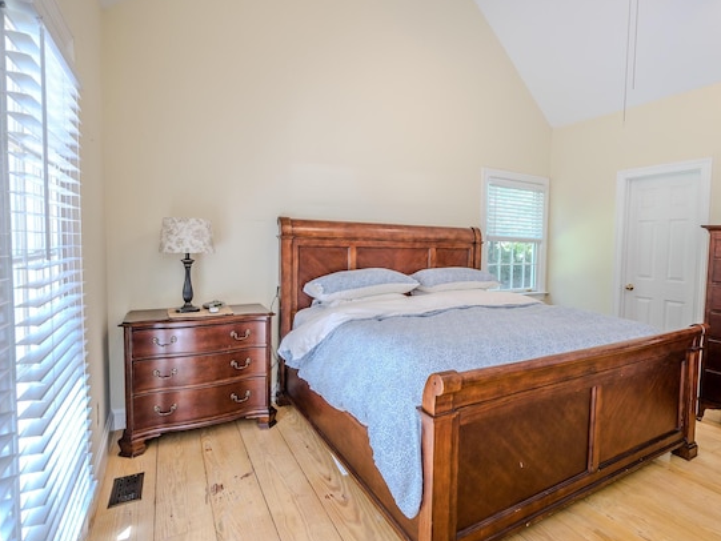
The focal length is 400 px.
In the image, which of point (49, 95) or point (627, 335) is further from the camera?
point (627, 335)

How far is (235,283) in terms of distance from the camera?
9.87 feet

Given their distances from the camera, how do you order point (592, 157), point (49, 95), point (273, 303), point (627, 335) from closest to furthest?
point (49, 95) < point (627, 335) < point (273, 303) < point (592, 157)

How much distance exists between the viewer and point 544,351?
1828 mm

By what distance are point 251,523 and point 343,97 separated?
2937mm

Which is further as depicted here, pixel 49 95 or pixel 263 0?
pixel 263 0

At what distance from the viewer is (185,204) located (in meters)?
2.83

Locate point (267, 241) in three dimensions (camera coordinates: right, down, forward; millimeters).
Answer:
(-699, -221, 3077)

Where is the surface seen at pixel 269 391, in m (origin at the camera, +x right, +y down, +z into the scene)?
(-0.60, 0.80, 2.75)

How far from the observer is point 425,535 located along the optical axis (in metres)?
1.42

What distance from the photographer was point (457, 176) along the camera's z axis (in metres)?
3.90

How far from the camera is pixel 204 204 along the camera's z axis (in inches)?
113

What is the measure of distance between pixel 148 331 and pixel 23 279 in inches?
47.1

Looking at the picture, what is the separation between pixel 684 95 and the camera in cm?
328

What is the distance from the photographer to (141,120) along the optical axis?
2.68 metres

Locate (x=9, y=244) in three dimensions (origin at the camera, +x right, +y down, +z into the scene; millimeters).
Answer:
(-886, -68, 1068)

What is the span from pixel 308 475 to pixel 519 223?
134 inches

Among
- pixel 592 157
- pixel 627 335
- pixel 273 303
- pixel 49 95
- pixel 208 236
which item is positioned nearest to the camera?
pixel 49 95

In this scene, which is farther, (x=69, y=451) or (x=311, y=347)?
(x=311, y=347)

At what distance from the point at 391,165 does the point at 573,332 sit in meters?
2.12

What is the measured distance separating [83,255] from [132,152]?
1051 millimetres

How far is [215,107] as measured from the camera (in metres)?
2.87

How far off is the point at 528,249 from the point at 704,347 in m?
2.00
